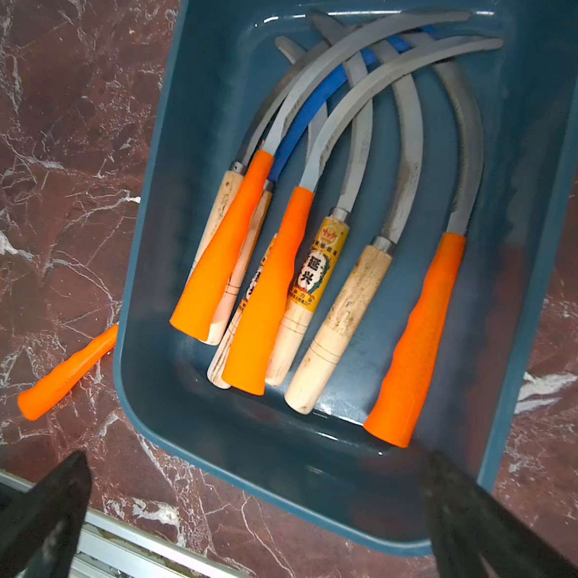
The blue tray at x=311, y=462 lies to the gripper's right.
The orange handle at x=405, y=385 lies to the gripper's right.
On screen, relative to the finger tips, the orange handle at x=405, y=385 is higher.
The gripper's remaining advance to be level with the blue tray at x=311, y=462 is 9.7 cm.
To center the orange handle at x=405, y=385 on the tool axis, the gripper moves 10.7 cm right and 7.8 cm down.
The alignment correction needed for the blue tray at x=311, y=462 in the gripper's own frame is 4.2 cm right and 13.0 cm down.
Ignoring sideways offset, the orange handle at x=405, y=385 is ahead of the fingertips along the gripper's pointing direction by 11.5 cm.
